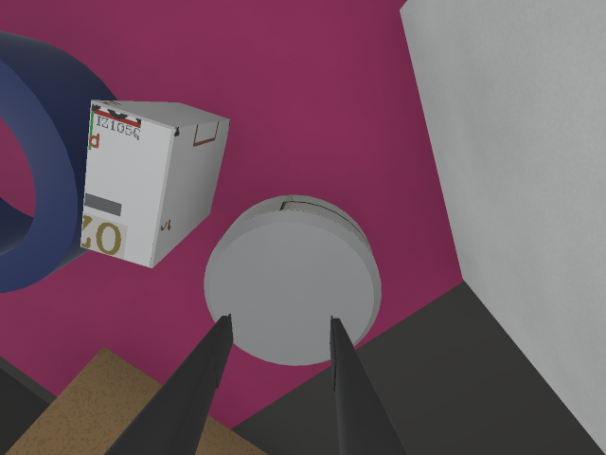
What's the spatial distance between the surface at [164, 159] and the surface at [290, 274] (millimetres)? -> 73 millimeters
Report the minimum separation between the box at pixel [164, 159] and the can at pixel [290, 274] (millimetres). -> 13 millimeters
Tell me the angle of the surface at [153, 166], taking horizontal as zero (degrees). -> 0 degrees
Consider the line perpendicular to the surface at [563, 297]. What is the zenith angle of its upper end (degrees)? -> 90 degrees
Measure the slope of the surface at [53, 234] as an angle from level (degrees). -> 0 degrees
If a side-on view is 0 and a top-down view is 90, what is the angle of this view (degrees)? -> 69 degrees
